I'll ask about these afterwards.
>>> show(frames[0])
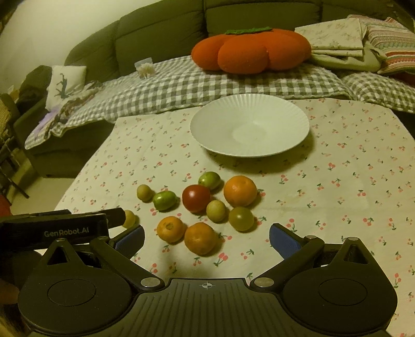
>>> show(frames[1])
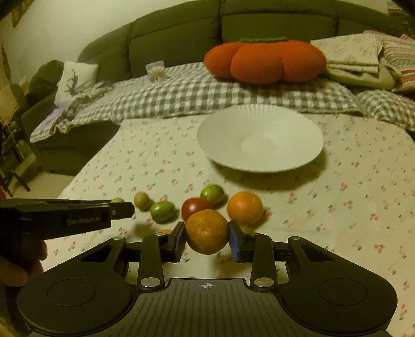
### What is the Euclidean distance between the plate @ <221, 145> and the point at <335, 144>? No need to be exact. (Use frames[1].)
Approx. 222 millimetres

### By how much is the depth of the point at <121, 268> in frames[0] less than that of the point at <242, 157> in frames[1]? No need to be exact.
243 millimetres

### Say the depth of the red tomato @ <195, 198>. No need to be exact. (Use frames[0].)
Approx. 242 millimetres

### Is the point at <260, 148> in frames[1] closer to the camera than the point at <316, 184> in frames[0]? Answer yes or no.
No

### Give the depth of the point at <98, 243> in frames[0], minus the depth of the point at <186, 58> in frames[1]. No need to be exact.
-775 millimetres

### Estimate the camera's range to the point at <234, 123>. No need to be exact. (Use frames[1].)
Approx. 359 millimetres

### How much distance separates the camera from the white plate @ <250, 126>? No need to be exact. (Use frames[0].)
Approx. 364 millimetres

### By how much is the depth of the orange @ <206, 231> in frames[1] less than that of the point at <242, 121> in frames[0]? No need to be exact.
251 millimetres

